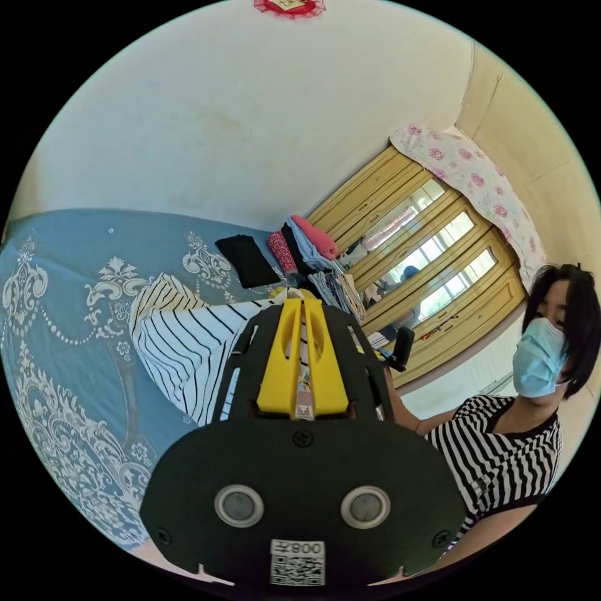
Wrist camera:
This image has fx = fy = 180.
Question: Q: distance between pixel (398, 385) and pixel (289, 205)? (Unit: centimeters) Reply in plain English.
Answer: 203 centimeters or so.

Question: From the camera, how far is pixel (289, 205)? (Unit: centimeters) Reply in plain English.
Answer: The depth is 135 centimeters.

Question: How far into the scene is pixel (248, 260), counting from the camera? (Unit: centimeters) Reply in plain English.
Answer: It's about 99 centimeters away.

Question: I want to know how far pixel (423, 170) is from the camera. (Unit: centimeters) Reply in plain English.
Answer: Estimated at 107 centimeters.

